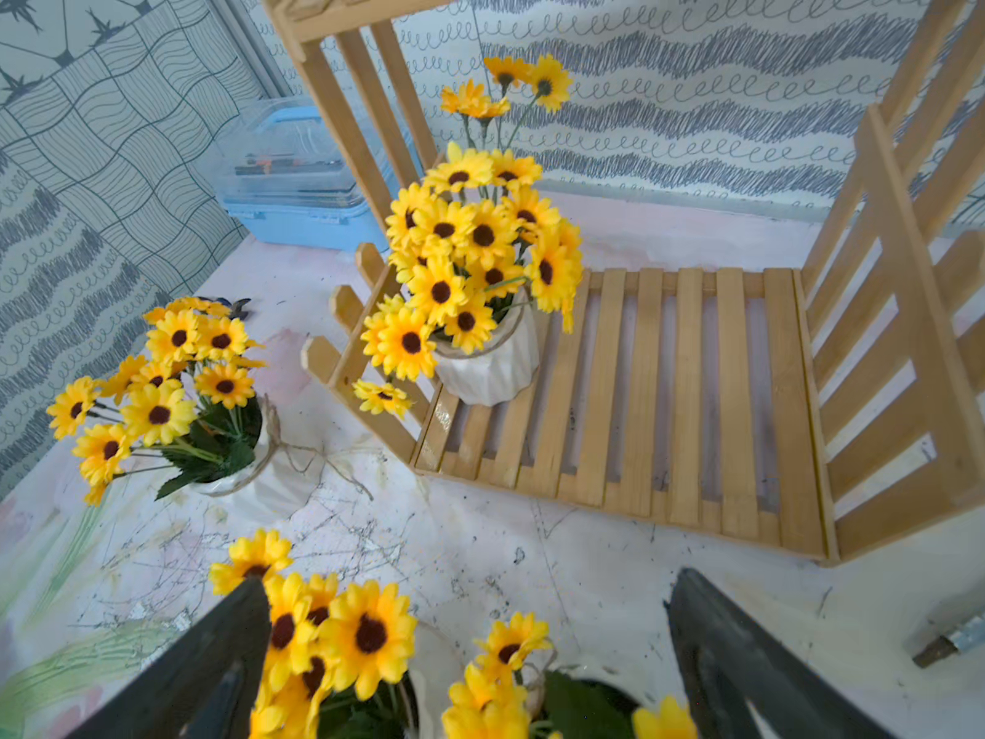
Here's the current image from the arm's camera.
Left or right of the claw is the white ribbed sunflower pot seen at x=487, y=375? right
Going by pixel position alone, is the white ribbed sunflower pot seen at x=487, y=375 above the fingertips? yes
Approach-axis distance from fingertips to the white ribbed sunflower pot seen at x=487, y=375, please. 8.4 inches
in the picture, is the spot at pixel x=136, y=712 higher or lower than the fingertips lower
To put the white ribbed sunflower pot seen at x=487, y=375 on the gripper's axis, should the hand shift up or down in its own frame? down
